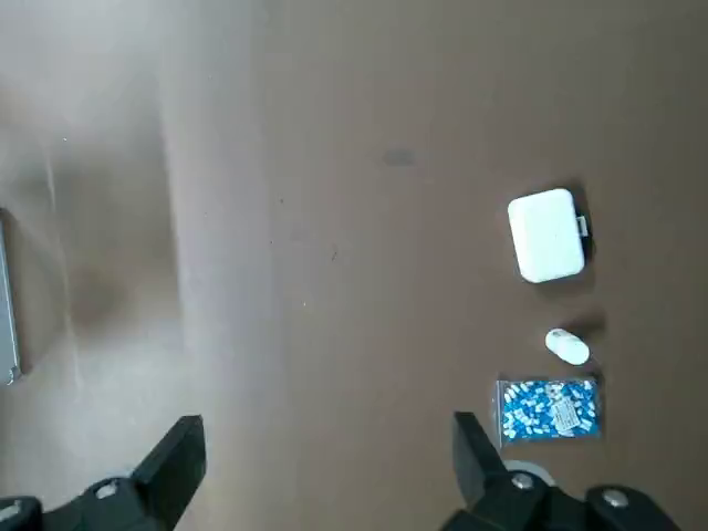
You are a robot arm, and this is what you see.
Question: Tell me the distance from the camera to pixel (x=540, y=29). Roughly is fine. Tell me briefly.
Answer: Around 53 cm.

Question: Depth to pixel (x=633, y=314), please. Roughly is fine. Tell me briefly.
Answer: Maybe 56 cm.

Question: Say the depth of pixel (x=607, y=199). Roughly is fine. Answer in a sentence.
Answer: I'd estimate 55 cm.

Question: Pixel (x=76, y=113) — depth? Roughly is fine. Tell me briefly.
Answer: About 56 cm from the camera.

Question: Depth estimate for pixel (x=164, y=377), please. Roughly is fine. Answer in a sentence.
Answer: I'd estimate 59 cm.

Question: What's the distance to pixel (x=79, y=447) from the camera position? Roughly is fine. Answer in a sentence.
Answer: The camera is 61 cm from pixel (x=79, y=447).

Question: I'd like the distance from the camera to pixel (x=455, y=306). Roughly is fine. Answer in a sentence.
Answer: Pixel (x=455, y=306) sits about 57 cm away.

Question: Please compute the straight-line distance between pixel (x=76, y=113) and pixel (x=607, y=199). Roughly is fine. Answer in a sentence.
Answer: My estimate is 70 cm.

